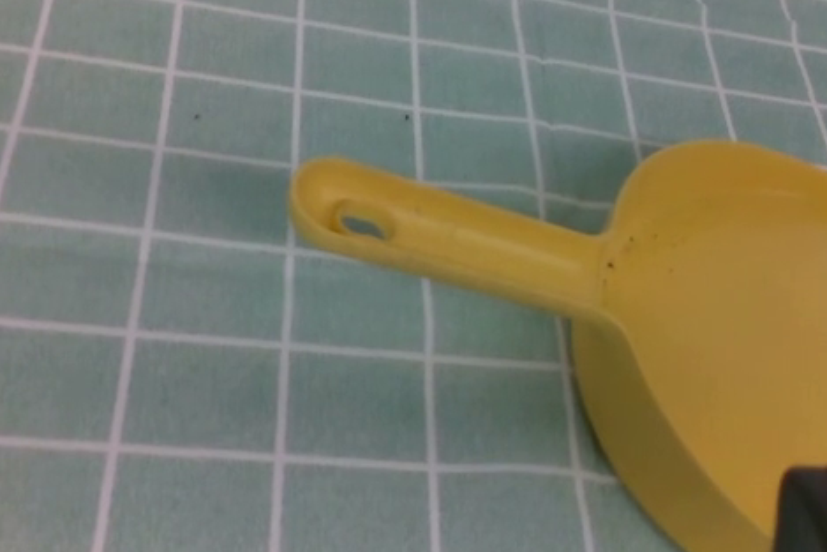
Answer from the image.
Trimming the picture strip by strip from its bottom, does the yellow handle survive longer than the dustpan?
yes

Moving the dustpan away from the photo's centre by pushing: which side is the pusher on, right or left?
left

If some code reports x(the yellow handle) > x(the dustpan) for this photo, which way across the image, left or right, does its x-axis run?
left

